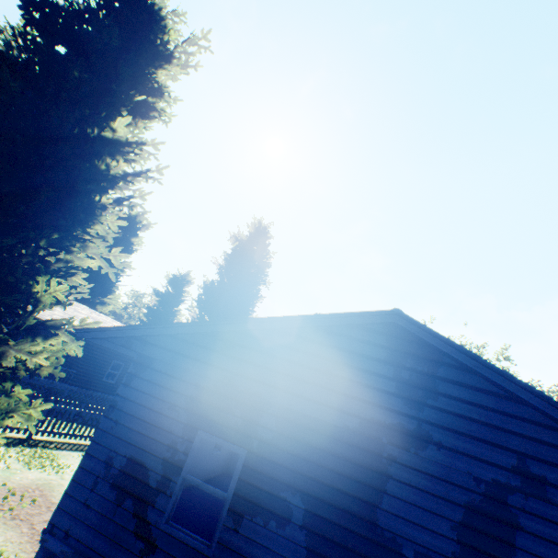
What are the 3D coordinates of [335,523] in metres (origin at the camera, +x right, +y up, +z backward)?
(0.91, -3.94, -4.69)

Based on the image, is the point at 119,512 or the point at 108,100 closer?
the point at 119,512

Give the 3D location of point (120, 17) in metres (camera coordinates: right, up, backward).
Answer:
(-4.73, 7.81, -8.82)

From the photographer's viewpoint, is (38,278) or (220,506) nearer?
(38,278)

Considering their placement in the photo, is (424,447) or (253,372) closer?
(424,447)

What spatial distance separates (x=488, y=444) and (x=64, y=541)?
7.54 metres

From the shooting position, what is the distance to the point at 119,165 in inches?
313

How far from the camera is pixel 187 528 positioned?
7437mm

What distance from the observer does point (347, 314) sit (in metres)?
5.61

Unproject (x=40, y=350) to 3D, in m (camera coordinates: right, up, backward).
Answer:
(-6.90, -2.09, -8.40)

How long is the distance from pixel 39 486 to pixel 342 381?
9878 millimetres

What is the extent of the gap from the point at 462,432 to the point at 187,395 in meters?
5.10

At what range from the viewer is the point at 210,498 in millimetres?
9974

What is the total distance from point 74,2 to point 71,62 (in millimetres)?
2921

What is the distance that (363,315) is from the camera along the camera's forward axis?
5.59 meters

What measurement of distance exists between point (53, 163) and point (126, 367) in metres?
20.6

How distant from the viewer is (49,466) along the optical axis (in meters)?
10.1

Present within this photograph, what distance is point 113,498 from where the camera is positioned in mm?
5324

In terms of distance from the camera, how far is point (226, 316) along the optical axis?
103 feet

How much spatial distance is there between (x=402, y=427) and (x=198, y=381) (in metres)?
3.98

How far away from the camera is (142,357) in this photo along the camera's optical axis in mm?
6513

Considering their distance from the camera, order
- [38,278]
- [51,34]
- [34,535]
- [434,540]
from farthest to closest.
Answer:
[51,34]
[34,535]
[38,278]
[434,540]

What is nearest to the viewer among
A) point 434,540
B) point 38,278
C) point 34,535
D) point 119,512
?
point 434,540
